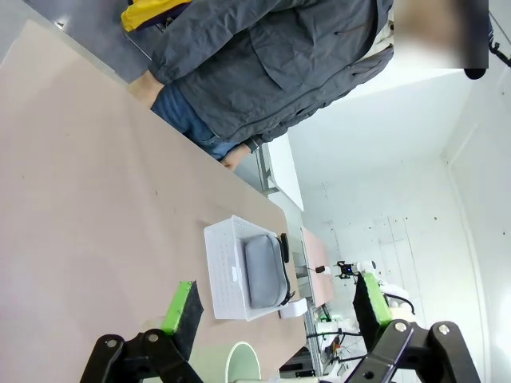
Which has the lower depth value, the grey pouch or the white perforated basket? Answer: white perforated basket
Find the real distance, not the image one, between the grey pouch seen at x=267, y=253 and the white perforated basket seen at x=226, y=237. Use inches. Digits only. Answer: 7.1
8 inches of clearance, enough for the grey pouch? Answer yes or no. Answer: Yes.
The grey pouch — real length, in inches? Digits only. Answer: 7.3
